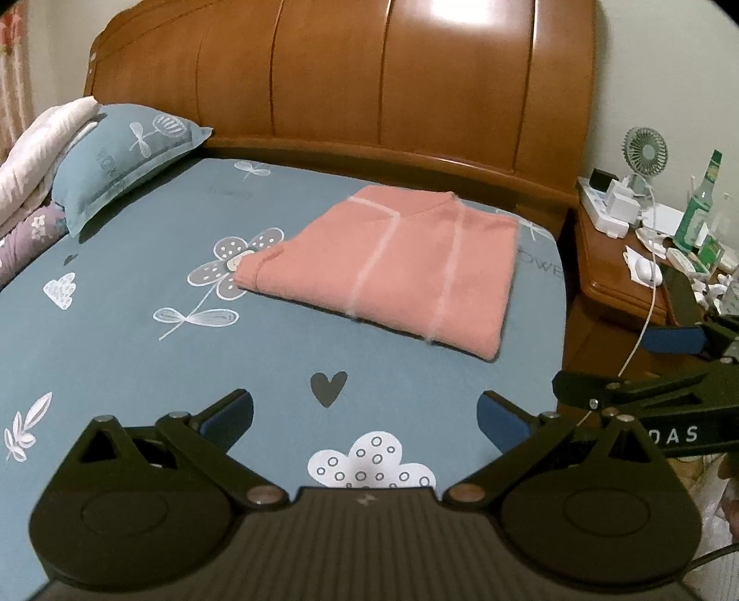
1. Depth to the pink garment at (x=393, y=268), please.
37.6 cm
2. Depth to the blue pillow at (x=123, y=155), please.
56.5 cm
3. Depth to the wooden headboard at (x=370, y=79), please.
52.3 cm
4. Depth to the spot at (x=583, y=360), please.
49.7 cm
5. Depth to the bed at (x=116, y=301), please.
41.0 cm
